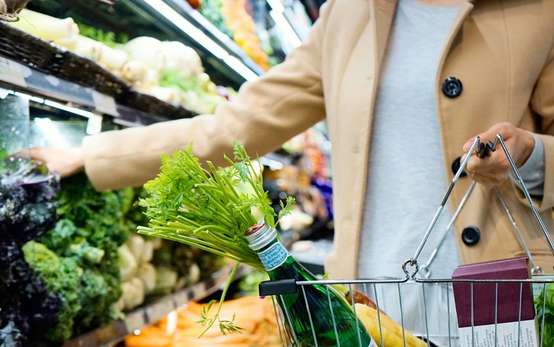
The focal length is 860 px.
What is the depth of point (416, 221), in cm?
141.9
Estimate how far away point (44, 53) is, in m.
1.33
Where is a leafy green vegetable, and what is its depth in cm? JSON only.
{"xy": [208, 210], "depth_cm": 97.2}
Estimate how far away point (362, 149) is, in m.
1.46
